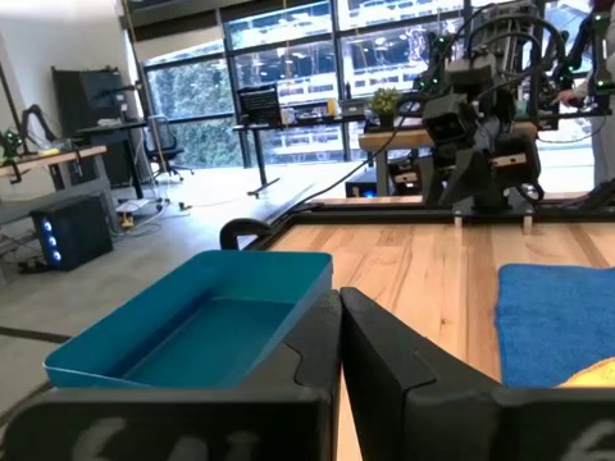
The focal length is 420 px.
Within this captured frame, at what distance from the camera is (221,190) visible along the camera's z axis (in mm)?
4407

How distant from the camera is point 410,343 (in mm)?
72

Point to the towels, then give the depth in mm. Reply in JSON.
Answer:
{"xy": [583, 320], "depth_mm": 411}

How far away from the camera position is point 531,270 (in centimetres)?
52.1

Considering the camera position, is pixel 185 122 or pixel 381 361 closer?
pixel 381 361

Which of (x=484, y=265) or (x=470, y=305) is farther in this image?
(x=484, y=265)

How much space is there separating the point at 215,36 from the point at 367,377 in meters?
4.66

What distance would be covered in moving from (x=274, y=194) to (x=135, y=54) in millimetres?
2200

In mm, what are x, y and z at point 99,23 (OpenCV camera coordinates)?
(-2098, -2083, 4116)

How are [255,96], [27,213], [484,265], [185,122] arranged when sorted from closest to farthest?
1. [484,265]
2. [27,213]
3. [255,96]
4. [185,122]

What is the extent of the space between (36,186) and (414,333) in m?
3.79

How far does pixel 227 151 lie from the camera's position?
14.778ft

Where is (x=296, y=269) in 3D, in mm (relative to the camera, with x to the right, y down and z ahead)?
(-14, 48, 506)

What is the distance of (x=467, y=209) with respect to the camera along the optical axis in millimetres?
717

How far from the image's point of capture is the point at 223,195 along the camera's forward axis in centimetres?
422.0

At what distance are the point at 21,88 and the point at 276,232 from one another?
388.3 cm

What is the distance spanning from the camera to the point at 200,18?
4178 mm

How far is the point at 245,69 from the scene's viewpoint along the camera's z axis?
420.3 cm
